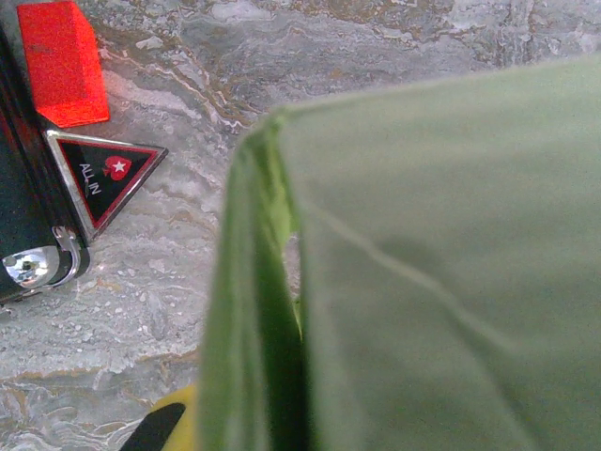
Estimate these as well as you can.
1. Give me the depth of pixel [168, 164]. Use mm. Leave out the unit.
233
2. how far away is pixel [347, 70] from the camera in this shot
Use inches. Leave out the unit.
10.1
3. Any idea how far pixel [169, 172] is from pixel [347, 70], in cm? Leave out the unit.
13.9
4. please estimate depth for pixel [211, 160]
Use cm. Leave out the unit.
23.7
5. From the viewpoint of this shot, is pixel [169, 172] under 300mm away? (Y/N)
Y
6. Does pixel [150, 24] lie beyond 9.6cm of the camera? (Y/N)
Y
